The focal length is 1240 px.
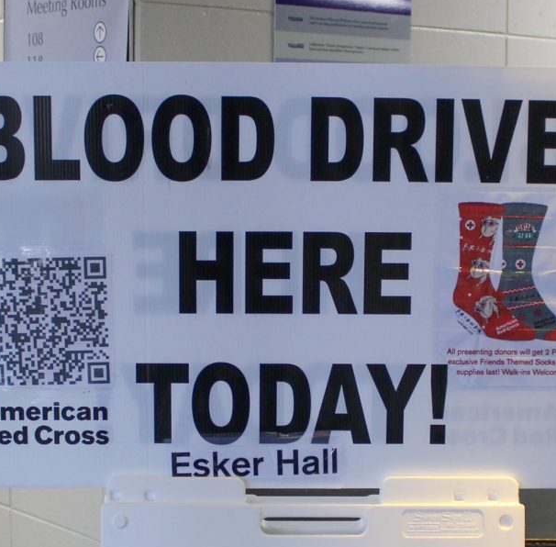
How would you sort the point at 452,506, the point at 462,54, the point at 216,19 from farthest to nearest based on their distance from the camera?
1. the point at 462,54
2. the point at 216,19
3. the point at 452,506

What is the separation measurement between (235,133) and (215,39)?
152 cm

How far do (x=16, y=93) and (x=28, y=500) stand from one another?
6.67ft

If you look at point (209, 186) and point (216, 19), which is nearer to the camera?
point (209, 186)

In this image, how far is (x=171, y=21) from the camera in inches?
105

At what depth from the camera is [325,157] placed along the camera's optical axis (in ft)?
4.16

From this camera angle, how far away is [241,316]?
4.15 feet

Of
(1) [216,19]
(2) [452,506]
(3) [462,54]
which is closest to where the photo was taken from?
(2) [452,506]

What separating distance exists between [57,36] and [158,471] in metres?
1.80

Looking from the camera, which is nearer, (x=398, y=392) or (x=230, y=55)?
(x=398, y=392)

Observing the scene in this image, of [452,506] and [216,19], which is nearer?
[452,506]

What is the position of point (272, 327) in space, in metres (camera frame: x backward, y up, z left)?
(-1.27, -0.06, 0.01)

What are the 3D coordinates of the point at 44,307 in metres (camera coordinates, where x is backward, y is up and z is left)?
(-1.25, -0.03, 0.24)

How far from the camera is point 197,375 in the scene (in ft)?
4.13

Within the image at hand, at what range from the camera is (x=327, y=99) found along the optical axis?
127 centimetres

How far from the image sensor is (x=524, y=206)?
126 centimetres

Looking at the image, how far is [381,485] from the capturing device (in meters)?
1.26

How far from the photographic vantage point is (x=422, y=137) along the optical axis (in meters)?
1.26

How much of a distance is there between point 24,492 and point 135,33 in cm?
120

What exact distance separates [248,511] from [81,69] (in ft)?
1.55

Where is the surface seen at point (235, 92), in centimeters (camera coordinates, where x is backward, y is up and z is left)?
(-126, 18, 4)

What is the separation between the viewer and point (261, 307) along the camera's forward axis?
127cm

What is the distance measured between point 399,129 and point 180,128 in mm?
221
